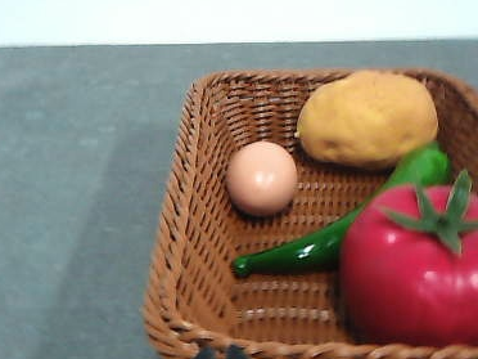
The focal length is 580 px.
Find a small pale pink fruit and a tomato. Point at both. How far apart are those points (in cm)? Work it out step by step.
Small pale pink fruit: at (261, 176), depth ≈ 33.9 cm
Tomato: at (446, 269), depth ≈ 22.2 cm
Difference in the image plane ≈ 7.6 cm
Depth difference = 33.9 - 22.2 = 11.7 cm
Straight-line distance = sqrt(difference in the image plane^2 + depth difference^2) = sqrt(7.6^2 + 11.7^2) = 14.0 cm
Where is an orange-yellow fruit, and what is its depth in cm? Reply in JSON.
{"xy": [368, 115], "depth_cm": 37.0}
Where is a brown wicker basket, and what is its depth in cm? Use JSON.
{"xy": [185, 236], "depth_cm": 26.3}
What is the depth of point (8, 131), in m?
0.498
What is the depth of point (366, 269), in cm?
24.3
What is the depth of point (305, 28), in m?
0.708
